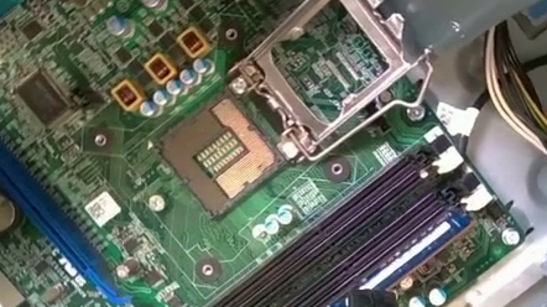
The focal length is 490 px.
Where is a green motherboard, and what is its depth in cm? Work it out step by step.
Location: (71, 79)
Endpoints: (11, 12), (248, 276)
Size in pixels = sqrt((248 - 11)**2 + (276 - 12)**2) = 355 px
Real size ~ 15.6 cm
Depth = focal length * real size / size in pixels = 490 * 15.6 / 355 = 21.5 cm
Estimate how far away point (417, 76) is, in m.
0.20
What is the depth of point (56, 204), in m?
0.22
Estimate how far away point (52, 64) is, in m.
0.21
